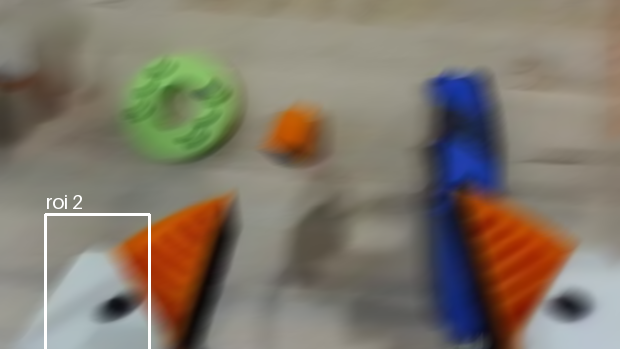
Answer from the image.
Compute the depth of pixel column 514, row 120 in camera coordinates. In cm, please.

39.4 cm

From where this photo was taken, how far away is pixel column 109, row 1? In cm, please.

43.3 cm

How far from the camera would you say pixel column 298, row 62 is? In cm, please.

41.4 cm

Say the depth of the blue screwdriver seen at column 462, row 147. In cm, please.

35.9 cm

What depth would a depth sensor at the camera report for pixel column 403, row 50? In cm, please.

40.7 cm

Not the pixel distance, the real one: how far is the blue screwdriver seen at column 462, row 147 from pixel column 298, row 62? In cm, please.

15.6 cm

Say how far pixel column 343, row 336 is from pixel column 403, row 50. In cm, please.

24.6 cm

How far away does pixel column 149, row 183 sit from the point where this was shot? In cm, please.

41.5 cm

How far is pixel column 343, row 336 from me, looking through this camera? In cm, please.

39.0 cm

